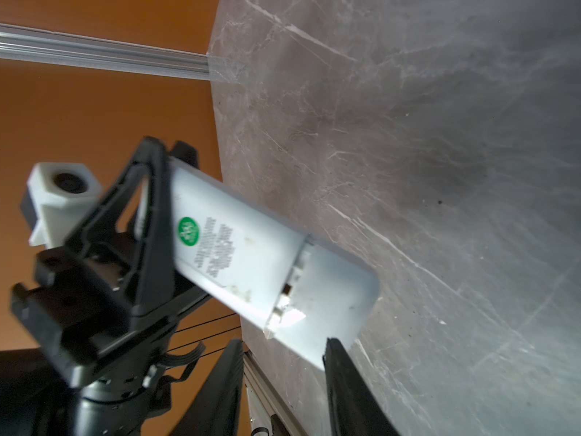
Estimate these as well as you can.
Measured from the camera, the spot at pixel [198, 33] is 556 mm away.
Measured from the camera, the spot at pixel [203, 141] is 639 mm away.
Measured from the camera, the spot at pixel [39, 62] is 489 mm away.
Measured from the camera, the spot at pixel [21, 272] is 469 mm away.
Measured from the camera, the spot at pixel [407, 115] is 156 mm away.
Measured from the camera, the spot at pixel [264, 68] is 334 mm away.
